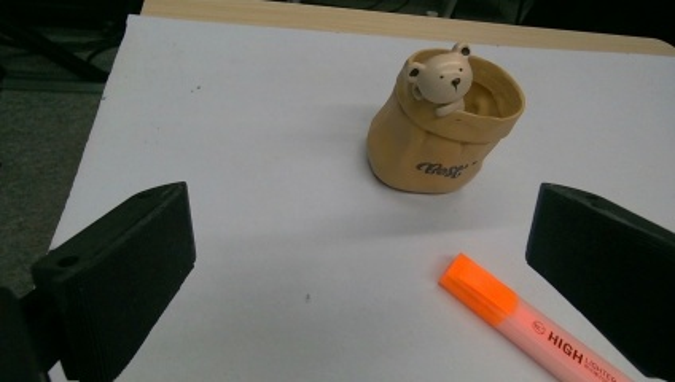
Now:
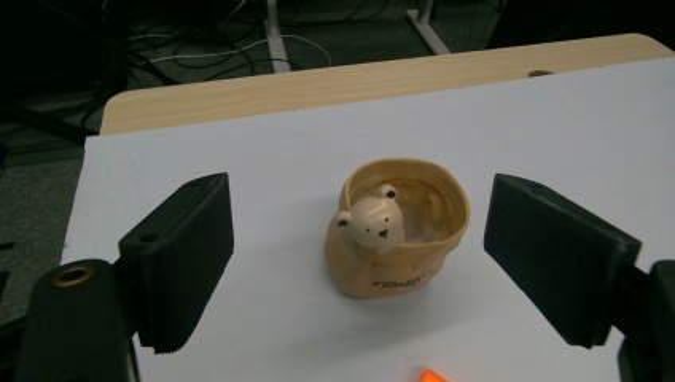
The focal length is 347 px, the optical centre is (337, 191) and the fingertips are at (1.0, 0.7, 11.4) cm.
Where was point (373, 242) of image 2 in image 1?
[441, 93]
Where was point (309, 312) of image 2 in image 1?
[345, 194]
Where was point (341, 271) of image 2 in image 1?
[385, 153]
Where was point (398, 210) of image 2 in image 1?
[470, 70]
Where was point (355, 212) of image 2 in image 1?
[428, 63]
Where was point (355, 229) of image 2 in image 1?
[426, 79]
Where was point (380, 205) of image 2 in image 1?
[454, 59]
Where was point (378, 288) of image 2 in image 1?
[420, 173]
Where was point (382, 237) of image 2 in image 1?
[453, 87]
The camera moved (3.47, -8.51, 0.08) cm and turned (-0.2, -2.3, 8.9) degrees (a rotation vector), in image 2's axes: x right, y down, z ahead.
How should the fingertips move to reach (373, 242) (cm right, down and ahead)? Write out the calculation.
In image 1: (441, 93)
Lens distortion: small
Without the rotation = (441, 93) rotated by (0.2, 2.3, -8.9) degrees = (440, 74)
Parallax in y = 74 - 242 = -168 px
Pixels from centre = 74 - 191 = -117 px
Depth = (focal length * move down - pixels from centre * move ahead) / parallax = (347 * (-8.51) - (-117) * 0.08) / (-168) = (-2952.97 - (-9.36)) / (-168) = -2943.61 / (-168) = 17.5 cm
Right of the camera = (x - centre x) * depth / focal length = (373 - 337) * 17.5 / 347 = 1.8 cm
Down from the camera = (y - centre y) * depth / focal length = (242 - 191) * 17.5 / 347 = 2.6 cm
Offset = (right, down, depth) - fingertips = (1.8, 2.6, 17.5) - (1.0, 0.7, 11.4) = (0.8, 1.9, 6.1) cm
Between the fingers? no
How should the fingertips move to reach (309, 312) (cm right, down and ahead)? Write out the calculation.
In image 1: (345, 194)
Lens distortion: small
Without the rotation = (345, 194) rotated by (0.2, 2.3, -8.9) degrees = (359, 190)
Parallax in y = 190 - 312 = -122 px
Pixels from centre = 190 - 191 = -1 px
Depth = (focal length * move down - pixels from centre * move ahead) / parallax = (347 * (-8.51) - (-1) * 0.08) / (-122) = (-2952.97 - (-0.08)) / (-122) = -2952.89 / (-122) = 24.2 cm
Right of the camera = (x - centre x) * depth / focal length = (309 - 337) * 24.2 / 347 = -2.0 cm
Down from the camera = (y - centre y) * depth / focal length = (312 - 191) * 24.2 / 347 = 8.4 cm
Offset = (right, down, depth) - fingertips = (-2.0, 8.4, 24.2) - (1.0, 0.7, 11.4) = (-3.0, 7.7, 12.8) cm
Between the fingers? no
